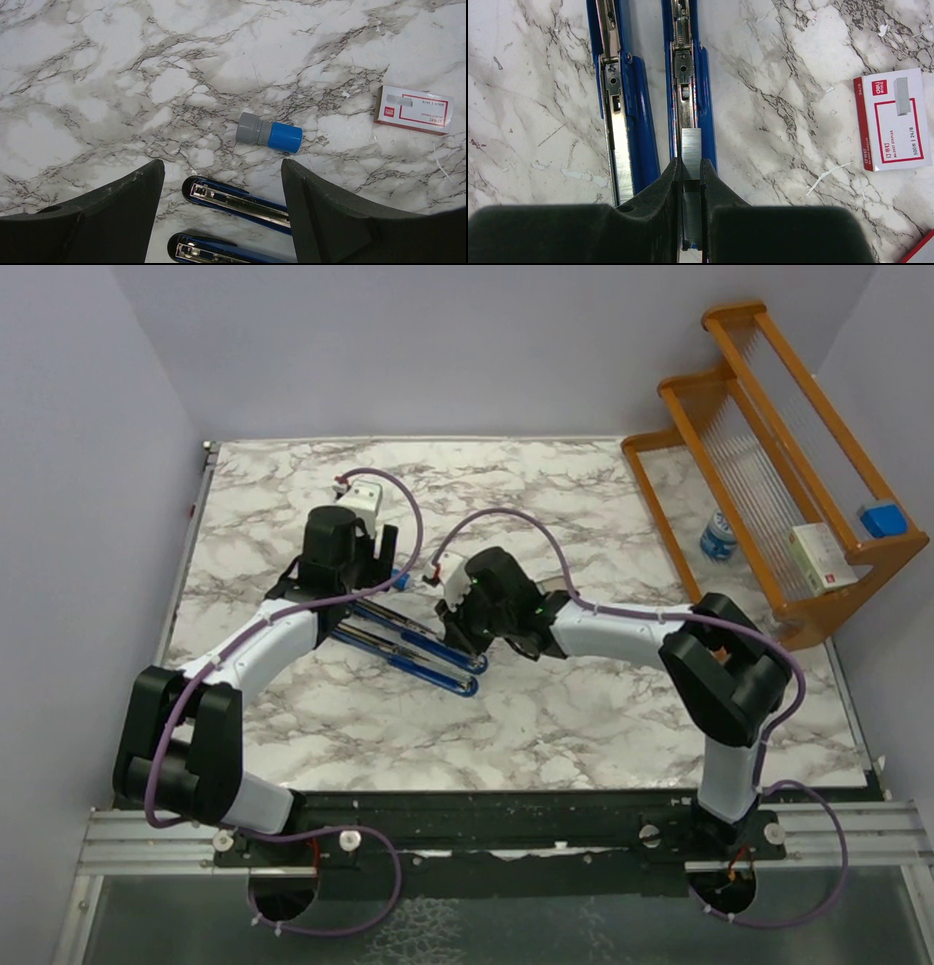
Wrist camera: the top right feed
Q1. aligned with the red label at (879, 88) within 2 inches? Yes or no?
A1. No

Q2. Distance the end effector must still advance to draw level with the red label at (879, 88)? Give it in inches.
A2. 1.9

